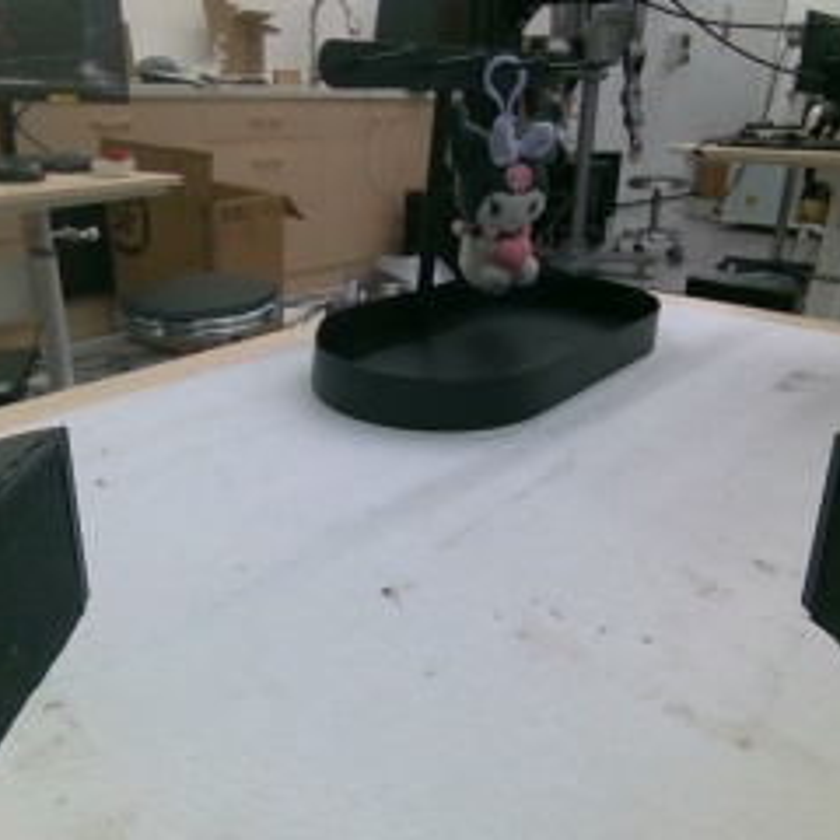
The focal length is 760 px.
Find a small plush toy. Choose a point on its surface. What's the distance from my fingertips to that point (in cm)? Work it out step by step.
Where the fingertips would meet: at (433, 469), depth ≈ 11.4 cm
Small plush toy: at (498, 159), depth ≈ 49.3 cm
Forward = object depth - fingertip depth = 49.3 - 11.4 = 37.9 cm
Right of the fingertips ≈ 7.5 cm
Down from the fingertips ≈ -17.7 cm
Straight-line distance = sqrt(forward^2 + right^2 + down^2) = sqrt(37.9^2 + 7.5^2 + (-17.7)^2) = 42.5 cm
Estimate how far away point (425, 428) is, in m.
0.41
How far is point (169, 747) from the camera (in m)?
0.21
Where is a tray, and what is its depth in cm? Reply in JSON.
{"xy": [446, 358], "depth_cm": 51.4}
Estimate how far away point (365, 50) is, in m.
0.42
